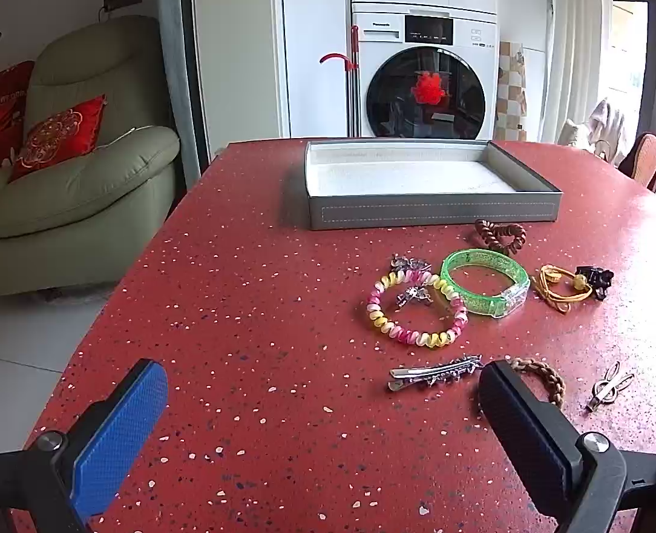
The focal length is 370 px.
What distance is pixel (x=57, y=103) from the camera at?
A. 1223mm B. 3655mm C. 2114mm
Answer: A
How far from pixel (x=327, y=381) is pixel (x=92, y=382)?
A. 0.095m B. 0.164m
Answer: B
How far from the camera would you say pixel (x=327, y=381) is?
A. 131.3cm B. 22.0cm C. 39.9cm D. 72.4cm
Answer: B
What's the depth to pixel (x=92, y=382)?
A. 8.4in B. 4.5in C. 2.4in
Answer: A
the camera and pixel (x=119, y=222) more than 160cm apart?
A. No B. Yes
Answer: A
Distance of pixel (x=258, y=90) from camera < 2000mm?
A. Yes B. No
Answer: A
